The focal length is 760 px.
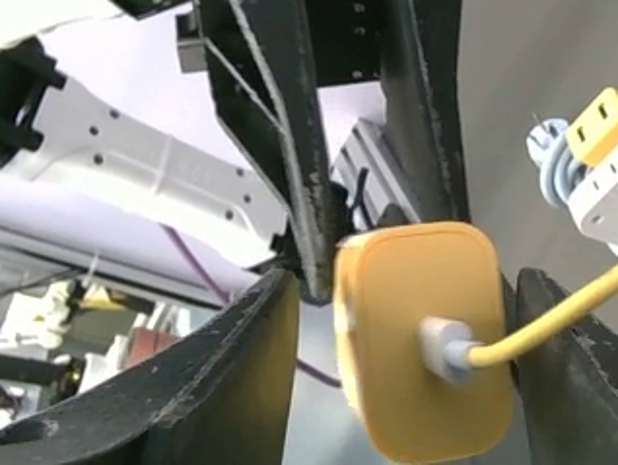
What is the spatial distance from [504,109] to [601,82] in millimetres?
123

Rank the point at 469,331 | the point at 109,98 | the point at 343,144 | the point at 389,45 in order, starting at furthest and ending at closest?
the point at 343,144 → the point at 109,98 → the point at 389,45 → the point at 469,331

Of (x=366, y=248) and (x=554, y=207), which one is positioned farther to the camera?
(x=554, y=207)

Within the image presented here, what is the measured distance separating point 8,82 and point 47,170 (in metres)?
0.060

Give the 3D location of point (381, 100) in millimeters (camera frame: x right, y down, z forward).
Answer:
(91, -164, 935)

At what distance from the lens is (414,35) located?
172mm

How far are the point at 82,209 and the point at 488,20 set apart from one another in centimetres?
53.7

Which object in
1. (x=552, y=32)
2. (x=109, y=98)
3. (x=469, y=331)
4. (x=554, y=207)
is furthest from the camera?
(x=109, y=98)

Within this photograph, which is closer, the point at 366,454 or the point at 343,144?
the point at 366,454

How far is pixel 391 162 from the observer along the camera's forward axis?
821 millimetres

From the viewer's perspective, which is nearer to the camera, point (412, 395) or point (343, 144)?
point (412, 395)

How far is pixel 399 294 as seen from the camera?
0.137 meters

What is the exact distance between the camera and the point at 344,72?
8.83 inches

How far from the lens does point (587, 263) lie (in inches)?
18.73

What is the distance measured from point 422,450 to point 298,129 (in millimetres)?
72

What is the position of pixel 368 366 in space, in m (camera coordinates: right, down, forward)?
(0.011, 0.024, 0.136)

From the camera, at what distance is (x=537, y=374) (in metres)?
0.119

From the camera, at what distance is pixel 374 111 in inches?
37.11

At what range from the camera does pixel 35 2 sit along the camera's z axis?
0.357m

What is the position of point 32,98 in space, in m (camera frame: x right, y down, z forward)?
(-0.173, -0.086, 0.507)

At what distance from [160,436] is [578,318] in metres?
0.063

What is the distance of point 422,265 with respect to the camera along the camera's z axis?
13.7 centimetres

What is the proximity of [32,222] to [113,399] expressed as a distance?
92.6 cm
